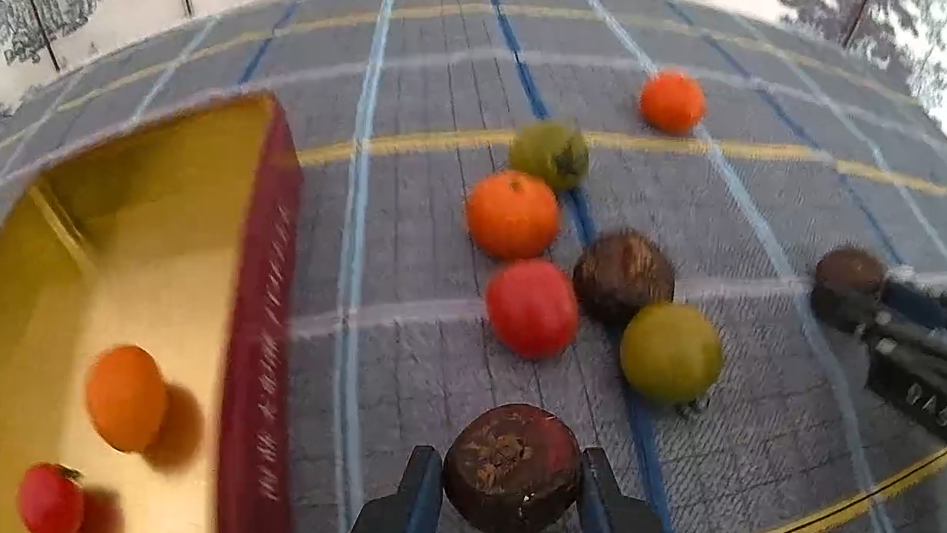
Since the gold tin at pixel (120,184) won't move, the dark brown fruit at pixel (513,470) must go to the left in the image to meet it.
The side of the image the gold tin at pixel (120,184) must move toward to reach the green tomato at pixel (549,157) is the right.
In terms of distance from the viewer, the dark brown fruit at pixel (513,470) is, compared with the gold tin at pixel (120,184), closer.
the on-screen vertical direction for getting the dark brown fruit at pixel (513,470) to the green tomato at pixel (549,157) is up
